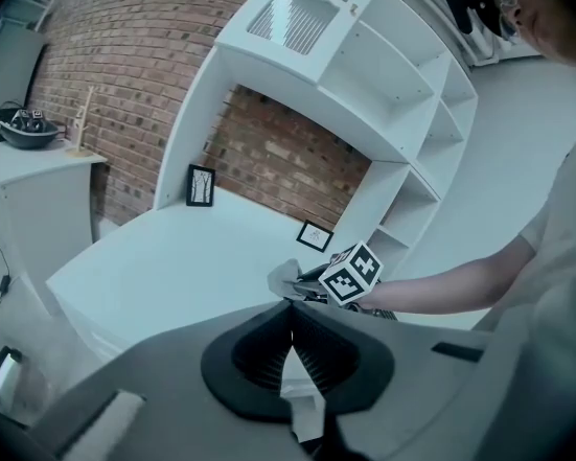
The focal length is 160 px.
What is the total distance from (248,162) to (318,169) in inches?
13.18

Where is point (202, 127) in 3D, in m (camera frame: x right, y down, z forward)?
(-0.304, -0.364, 0.456)

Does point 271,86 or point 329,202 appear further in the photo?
point 329,202

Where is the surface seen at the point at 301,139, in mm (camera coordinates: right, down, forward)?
(62, -419, 662)

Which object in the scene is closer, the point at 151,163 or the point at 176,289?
the point at 176,289

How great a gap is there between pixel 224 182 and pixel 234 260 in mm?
451

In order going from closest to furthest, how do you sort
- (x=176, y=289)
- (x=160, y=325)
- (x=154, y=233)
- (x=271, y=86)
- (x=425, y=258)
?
1. (x=160, y=325)
2. (x=176, y=289)
3. (x=154, y=233)
4. (x=271, y=86)
5. (x=425, y=258)

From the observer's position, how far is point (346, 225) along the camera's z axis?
698 millimetres

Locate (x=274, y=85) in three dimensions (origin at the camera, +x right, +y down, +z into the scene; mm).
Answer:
(-45, -471, 399)

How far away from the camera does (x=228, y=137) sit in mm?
616

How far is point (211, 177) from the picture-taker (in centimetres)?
59.4

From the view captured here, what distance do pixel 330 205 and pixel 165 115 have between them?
37.35 inches

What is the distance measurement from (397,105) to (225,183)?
0.92 m

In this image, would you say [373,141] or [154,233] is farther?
[373,141]

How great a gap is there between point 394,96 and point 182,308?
104.6 cm

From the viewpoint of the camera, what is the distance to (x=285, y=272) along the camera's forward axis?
382 mm

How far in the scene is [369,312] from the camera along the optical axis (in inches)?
11.50

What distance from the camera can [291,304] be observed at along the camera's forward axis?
102 mm

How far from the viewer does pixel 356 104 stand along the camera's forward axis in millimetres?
551

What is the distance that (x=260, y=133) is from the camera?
62.8 centimetres

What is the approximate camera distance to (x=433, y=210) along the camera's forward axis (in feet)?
1.84

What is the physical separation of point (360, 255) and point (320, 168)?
23.45 inches

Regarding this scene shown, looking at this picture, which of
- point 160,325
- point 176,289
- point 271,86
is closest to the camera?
point 160,325
